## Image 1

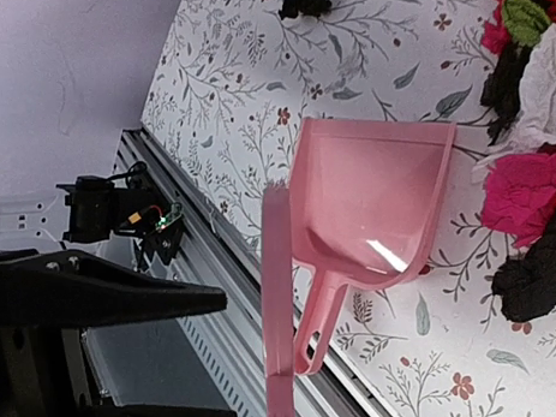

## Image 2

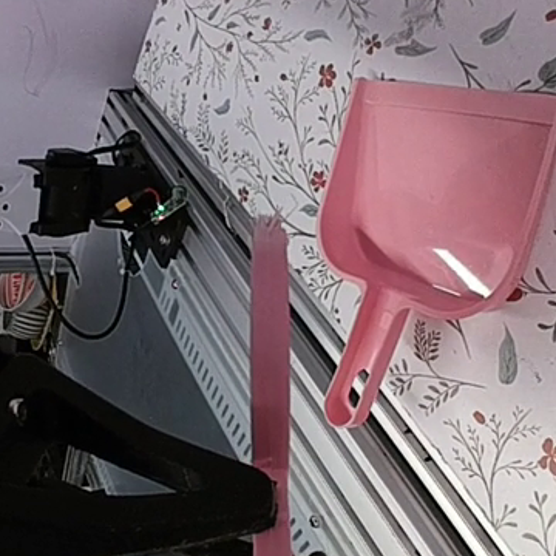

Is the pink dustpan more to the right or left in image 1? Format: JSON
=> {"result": "right"}
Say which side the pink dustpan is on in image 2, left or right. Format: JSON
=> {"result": "right"}
